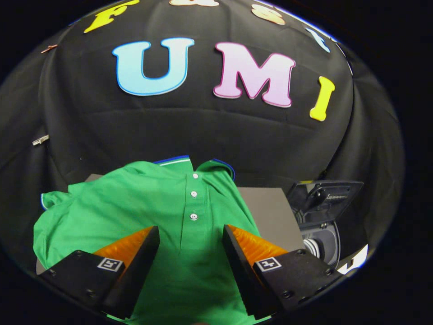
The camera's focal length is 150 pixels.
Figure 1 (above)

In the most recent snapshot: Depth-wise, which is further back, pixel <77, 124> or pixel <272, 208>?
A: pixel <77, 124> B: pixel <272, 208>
A: pixel <77, 124>
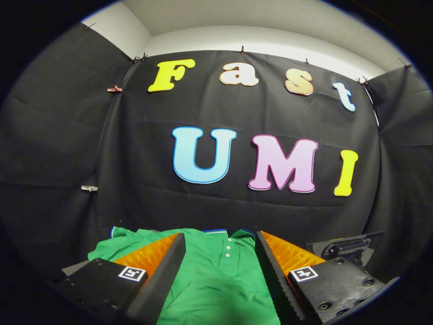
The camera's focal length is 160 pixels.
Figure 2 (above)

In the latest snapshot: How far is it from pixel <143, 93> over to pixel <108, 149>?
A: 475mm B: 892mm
A: 475mm
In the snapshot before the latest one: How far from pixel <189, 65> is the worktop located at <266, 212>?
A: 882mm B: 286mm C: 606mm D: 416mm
C: 606mm
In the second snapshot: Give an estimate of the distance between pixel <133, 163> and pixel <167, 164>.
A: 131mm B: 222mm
B: 222mm
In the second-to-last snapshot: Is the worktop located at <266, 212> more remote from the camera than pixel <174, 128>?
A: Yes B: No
B: No
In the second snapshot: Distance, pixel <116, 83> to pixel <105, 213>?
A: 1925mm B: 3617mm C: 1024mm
C: 1024mm
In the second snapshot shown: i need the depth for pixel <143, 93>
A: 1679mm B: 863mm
B: 863mm
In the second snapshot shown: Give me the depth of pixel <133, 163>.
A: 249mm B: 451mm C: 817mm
C: 817mm
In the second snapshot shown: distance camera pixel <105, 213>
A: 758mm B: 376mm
A: 758mm
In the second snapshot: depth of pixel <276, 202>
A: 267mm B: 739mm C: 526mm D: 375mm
B: 739mm
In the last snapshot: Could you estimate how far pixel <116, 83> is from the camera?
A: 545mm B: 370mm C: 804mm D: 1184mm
C: 804mm
